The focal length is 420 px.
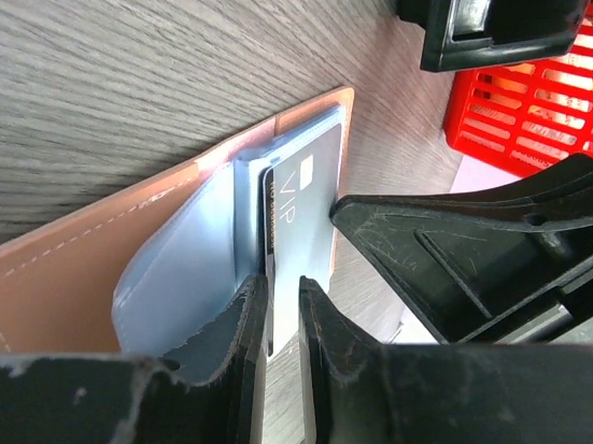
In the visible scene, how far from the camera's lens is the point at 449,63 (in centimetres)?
19.0

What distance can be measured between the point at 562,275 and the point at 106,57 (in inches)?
6.73

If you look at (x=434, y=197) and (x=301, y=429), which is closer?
(x=434, y=197)

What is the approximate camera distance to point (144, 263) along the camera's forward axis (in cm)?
10.6

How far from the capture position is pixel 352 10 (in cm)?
16.8

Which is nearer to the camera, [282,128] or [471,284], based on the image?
[282,128]

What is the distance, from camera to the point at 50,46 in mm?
73

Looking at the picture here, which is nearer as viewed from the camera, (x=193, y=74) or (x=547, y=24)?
(x=193, y=74)

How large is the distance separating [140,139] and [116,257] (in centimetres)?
2.8

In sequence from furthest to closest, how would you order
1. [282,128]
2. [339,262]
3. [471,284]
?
1. [339,262]
2. [471,284]
3. [282,128]

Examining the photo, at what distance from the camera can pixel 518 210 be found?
17.2cm

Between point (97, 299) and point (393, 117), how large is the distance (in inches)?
8.55

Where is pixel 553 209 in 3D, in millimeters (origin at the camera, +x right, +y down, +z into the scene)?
(101, -5, 166)

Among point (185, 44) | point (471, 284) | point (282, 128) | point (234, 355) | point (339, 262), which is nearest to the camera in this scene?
point (234, 355)

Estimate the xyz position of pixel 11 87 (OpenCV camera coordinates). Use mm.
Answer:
(-48, -22, 70)

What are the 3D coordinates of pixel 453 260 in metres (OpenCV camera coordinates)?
(0.067, 0.016, 0.179)

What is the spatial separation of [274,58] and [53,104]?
0.074m

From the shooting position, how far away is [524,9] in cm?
20.3

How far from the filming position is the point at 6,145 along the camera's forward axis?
7.2 centimetres

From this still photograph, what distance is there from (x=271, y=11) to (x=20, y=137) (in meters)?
0.080

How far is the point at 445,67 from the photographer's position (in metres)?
0.190

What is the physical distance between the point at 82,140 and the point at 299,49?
85mm

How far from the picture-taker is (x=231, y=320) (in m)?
0.100
